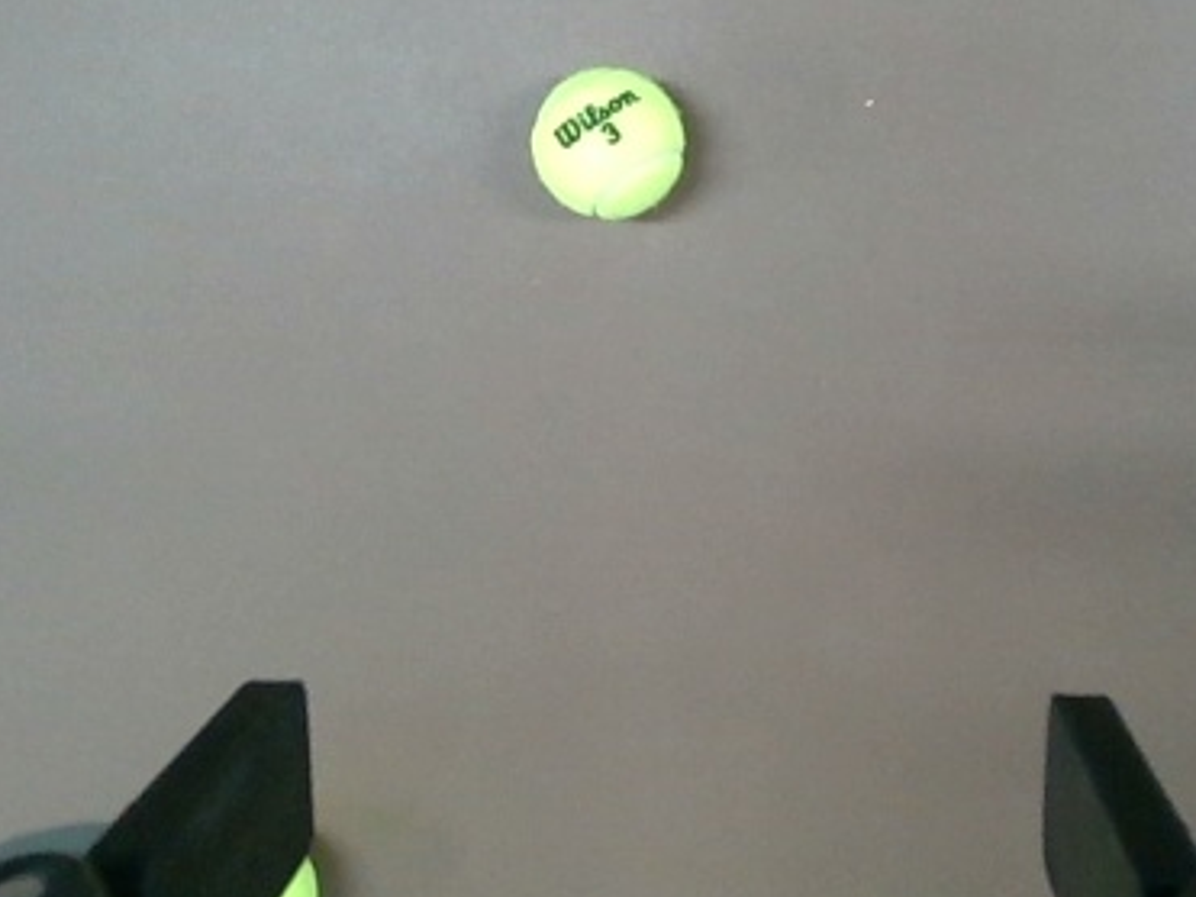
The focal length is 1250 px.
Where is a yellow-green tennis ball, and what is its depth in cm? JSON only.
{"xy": [607, 133], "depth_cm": 54.6}
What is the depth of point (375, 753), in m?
0.643
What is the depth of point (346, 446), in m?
0.628
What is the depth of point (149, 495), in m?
0.635
